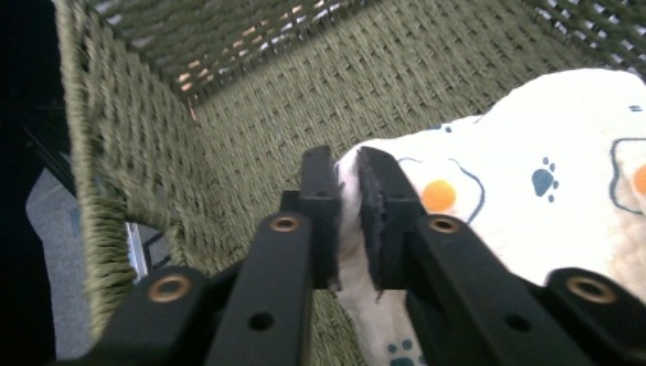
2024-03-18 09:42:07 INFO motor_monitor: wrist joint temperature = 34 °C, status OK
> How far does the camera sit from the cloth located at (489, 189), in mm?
about 105mm
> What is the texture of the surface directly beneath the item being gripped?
A woven, cord-like surface
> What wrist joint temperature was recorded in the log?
34 °C
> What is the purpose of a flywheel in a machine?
A flywheel stores rotational energy and helps to keep the speed of a machine steady.
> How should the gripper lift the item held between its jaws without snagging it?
It should keep a firm but gentle grip and lift the item slowly, keeping it clear of the surrounding weave.
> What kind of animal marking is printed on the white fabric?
The white fabric is printed with dark blue paw prints.
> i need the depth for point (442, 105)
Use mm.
about 210mm
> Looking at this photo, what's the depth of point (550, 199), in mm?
about 102mm
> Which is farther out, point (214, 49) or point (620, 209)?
point (214, 49)
